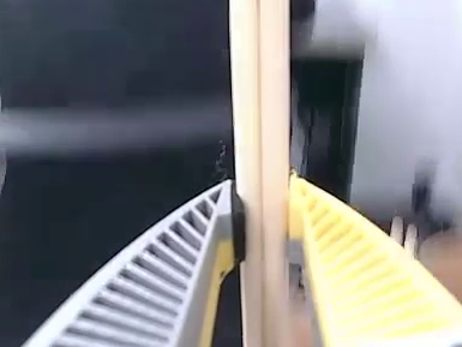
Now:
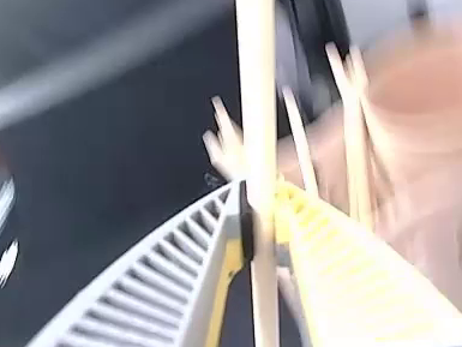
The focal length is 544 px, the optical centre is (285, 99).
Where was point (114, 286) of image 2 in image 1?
on the gripper
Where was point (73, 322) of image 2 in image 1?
on the gripper
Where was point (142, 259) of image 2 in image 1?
on the gripper
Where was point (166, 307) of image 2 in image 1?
on the gripper
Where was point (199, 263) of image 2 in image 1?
on the gripper
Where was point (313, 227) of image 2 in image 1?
on the gripper
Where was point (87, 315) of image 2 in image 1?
on the gripper
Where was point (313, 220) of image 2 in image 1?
on the gripper
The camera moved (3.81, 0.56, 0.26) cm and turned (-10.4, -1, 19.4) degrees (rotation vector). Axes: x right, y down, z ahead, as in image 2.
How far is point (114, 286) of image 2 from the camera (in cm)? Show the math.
Match in image 1: it moves with the camera, so can't triangulate
Estimated depth: about 8.9 cm
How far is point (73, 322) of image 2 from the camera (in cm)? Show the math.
Match in image 1: it moves with the camera, so can't triangulate
Estimated depth: about 8.1 cm
